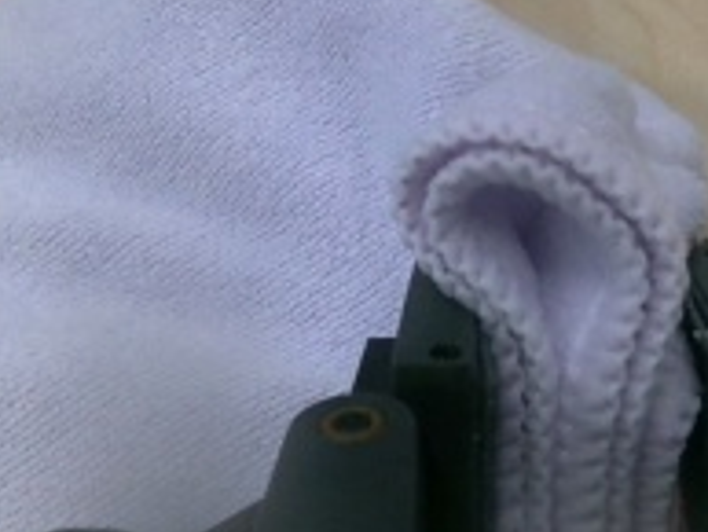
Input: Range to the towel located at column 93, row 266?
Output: approximately 0.157 m
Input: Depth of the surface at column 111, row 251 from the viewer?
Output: approximately 0.159 m
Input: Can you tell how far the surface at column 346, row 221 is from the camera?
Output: approximately 0.144 m
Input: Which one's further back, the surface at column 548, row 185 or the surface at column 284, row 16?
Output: the surface at column 284, row 16
